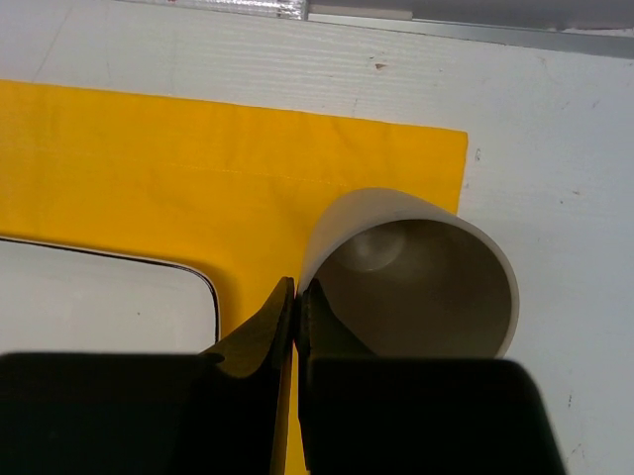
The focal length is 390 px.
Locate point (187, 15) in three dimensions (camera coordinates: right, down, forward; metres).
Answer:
(-0.080, -0.141, 0.237)

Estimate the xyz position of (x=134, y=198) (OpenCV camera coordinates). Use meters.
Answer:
(-0.118, -0.029, 0.248)

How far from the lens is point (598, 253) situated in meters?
0.231

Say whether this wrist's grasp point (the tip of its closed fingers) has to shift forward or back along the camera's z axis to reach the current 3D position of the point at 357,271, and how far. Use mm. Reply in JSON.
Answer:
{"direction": "forward", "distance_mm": 69}

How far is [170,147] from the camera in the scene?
244 mm

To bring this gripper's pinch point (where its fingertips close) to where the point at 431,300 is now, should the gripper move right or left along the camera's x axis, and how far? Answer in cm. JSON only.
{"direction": "right", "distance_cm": 5.8}

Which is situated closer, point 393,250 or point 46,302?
point 393,250

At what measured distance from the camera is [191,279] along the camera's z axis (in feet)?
0.780

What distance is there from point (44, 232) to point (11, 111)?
81 millimetres

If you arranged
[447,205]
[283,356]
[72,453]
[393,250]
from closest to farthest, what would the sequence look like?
1. [72,453]
2. [283,356]
3. [393,250]
4. [447,205]

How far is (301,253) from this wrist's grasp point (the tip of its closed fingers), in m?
0.094

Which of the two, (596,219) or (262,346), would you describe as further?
(596,219)

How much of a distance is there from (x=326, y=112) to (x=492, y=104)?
0.099 meters

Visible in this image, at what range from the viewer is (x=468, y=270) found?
16.7cm

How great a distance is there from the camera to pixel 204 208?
0.245m

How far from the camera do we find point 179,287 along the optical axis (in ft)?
0.784

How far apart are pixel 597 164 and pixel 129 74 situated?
11.50 inches

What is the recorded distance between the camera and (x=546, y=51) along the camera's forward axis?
224mm

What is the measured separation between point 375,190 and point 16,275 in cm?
23.5

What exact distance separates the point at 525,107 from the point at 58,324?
32.1 cm

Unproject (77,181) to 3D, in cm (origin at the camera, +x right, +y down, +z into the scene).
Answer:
(-15.6, -4.0, 25.1)

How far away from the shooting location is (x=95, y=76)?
0.245m

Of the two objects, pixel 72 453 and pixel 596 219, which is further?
pixel 596 219

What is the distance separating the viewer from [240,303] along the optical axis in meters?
0.249

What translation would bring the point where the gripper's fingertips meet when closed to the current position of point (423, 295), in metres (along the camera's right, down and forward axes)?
(0.056, 0.008, 0.033)

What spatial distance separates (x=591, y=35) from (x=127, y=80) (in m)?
0.281

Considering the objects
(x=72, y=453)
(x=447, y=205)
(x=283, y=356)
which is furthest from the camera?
(x=447, y=205)
